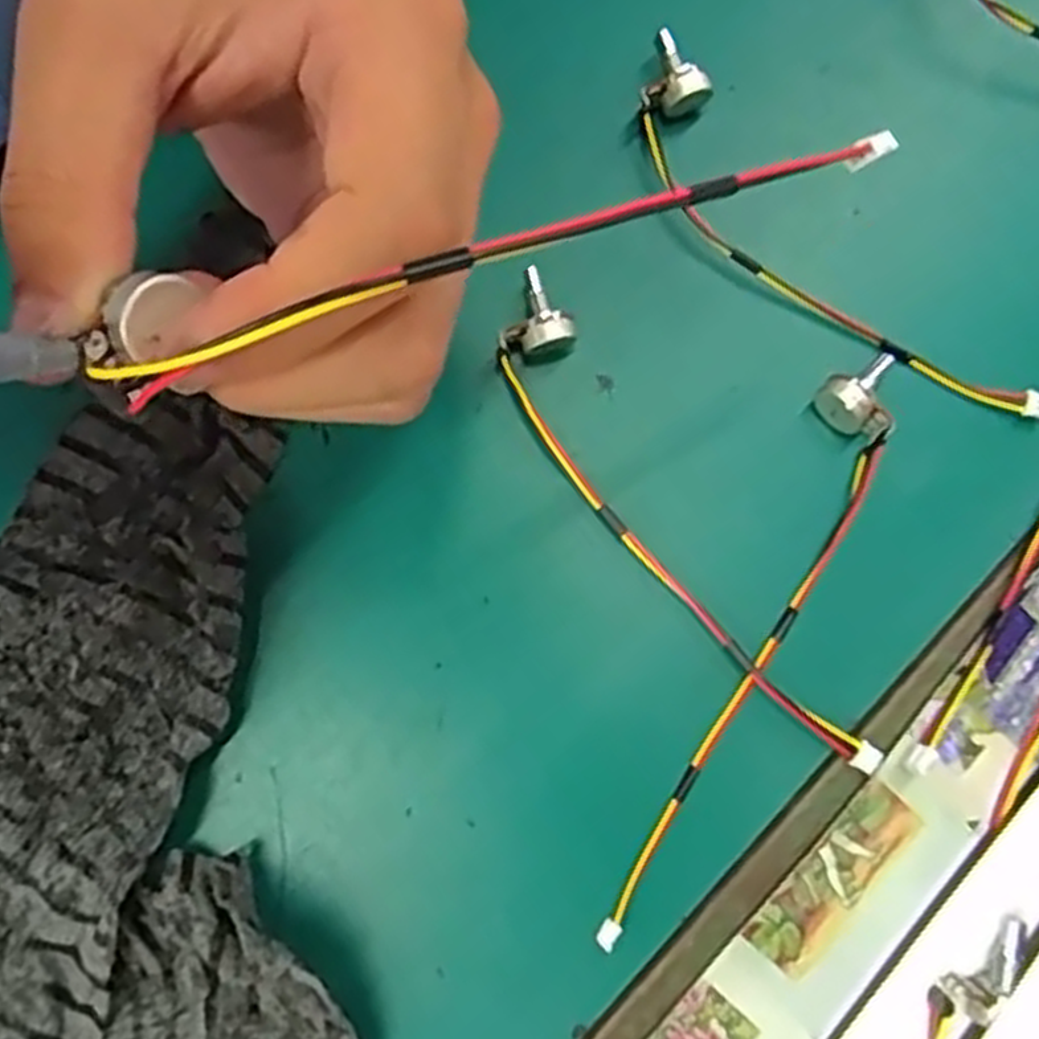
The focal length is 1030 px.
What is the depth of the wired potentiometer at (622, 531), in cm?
28.8
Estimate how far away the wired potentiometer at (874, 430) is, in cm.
28.2
